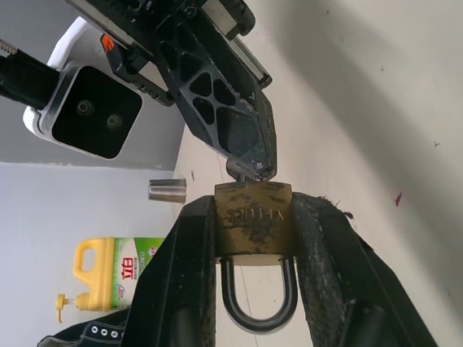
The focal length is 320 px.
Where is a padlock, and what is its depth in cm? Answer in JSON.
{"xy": [255, 226], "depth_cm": 9.0}
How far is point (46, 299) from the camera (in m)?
0.622
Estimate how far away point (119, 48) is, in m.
0.131
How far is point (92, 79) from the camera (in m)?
0.146
